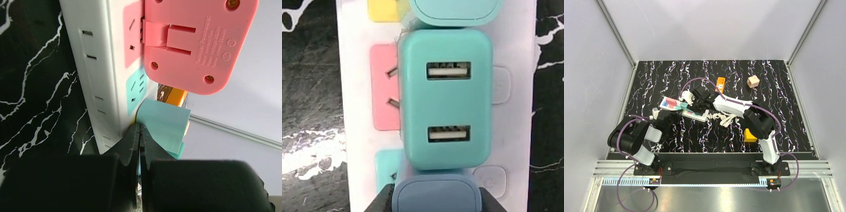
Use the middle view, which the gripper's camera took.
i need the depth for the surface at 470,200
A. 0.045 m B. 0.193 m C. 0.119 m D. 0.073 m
C. 0.119 m
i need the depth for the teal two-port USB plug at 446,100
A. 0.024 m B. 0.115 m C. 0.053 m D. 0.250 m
B. 0.115 m
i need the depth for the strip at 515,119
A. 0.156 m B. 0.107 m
A. 0.156 m
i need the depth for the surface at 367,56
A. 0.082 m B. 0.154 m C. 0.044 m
B. 0.154 m
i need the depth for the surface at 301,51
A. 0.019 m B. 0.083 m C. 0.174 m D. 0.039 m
C. 0.174 m
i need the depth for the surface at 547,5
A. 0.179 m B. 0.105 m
A. 0.179 m
